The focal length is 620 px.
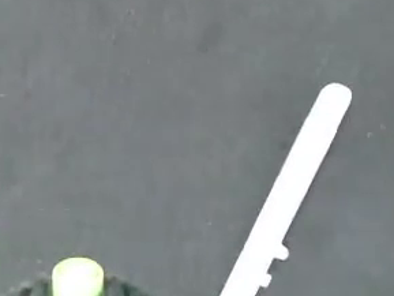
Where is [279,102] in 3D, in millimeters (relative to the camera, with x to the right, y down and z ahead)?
(32, -17, 255)

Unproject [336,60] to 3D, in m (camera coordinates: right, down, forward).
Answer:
(0.053, -0.033, 0.257)

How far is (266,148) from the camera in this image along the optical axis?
0.26 meters

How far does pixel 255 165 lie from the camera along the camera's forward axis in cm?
25.6

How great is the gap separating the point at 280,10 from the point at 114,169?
0.290 ft

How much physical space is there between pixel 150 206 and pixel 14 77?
7.5 cm

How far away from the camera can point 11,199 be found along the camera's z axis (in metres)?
0.24

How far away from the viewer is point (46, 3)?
24.0cm

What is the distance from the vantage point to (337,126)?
0.26m

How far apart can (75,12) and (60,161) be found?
0.190 feet

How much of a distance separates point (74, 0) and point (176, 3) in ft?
0.13

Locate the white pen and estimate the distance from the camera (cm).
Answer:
(280,216), 25.8 cm

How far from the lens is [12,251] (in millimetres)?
246

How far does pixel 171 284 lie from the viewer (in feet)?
0.84

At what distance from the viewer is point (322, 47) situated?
0.839 feet
